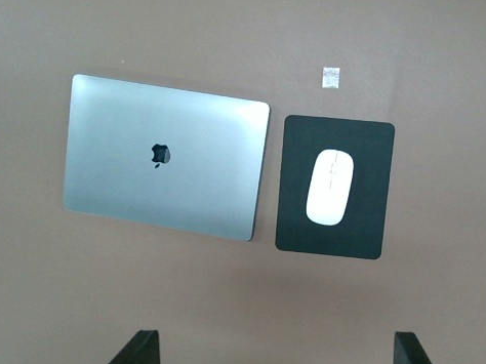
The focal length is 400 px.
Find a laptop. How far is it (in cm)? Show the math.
Position in the image: (163, 156)
Endpoints: (68, 142), (260, 172)
Apparent size = sqrt((260 - 68)^2 + (172 - 142)^2) = 194 px
True size ≈ 30.1 cm
Depth = focal length * true size / apparent size = 400 * 30.1 / 194 = 62.1 cm
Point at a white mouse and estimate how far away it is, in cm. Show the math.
Position in the image: (334, 165)
Endpoints: (322, 223), (337, 151)
Apparent size = sqrt((337 - 322)^2 + (223 - 151)^2) = 74 px
True size ≈ 11.1 cm
Depth = focal length * true size / apparent size = 400 * 11.1 / 74 = 60.0 cm
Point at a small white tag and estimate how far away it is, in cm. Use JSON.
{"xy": [330, 73], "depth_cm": 57.7}
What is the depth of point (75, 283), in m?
0.645
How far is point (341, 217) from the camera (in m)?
0.603
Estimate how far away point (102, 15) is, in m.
0.587
